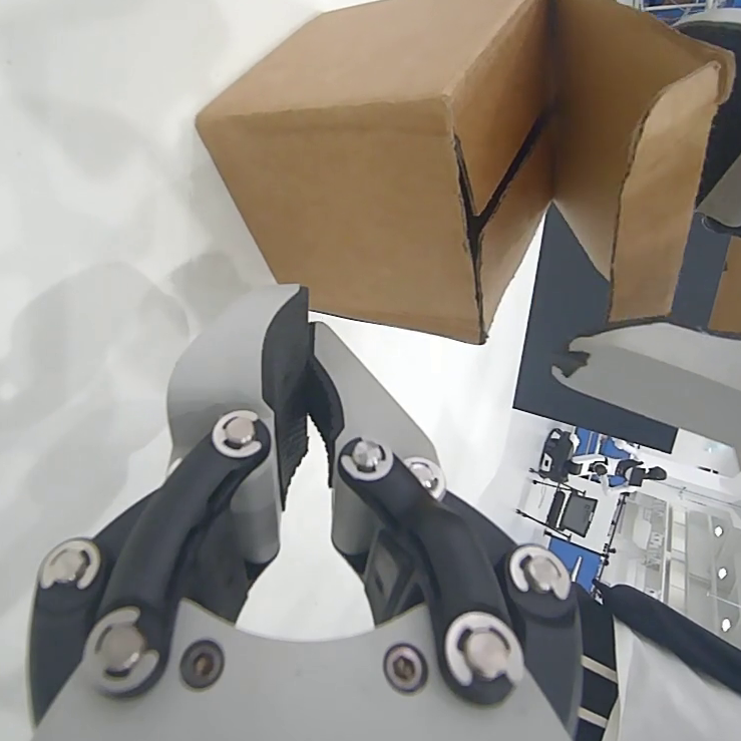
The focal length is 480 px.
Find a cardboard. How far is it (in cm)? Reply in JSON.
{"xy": [393, 157], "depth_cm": 11.3}
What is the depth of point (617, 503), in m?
5.86
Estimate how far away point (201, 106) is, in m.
0.14
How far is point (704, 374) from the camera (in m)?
0.08
